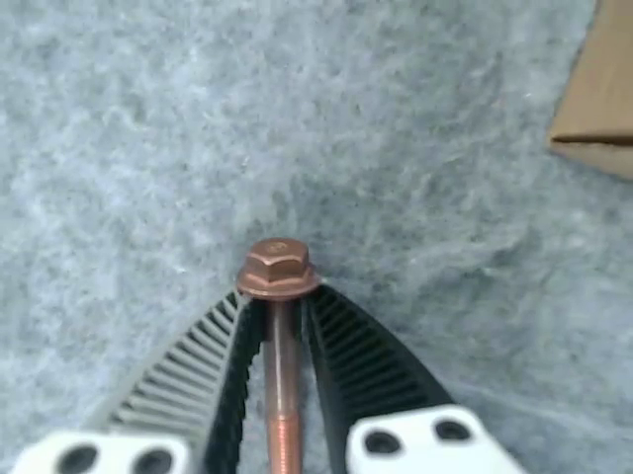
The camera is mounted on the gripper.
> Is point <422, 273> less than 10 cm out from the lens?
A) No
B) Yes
A
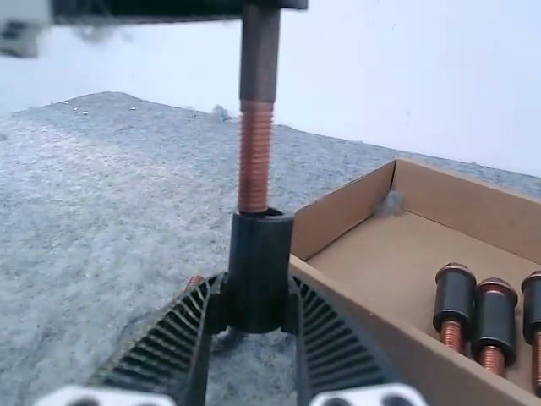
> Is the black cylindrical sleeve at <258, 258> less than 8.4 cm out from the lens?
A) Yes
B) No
B
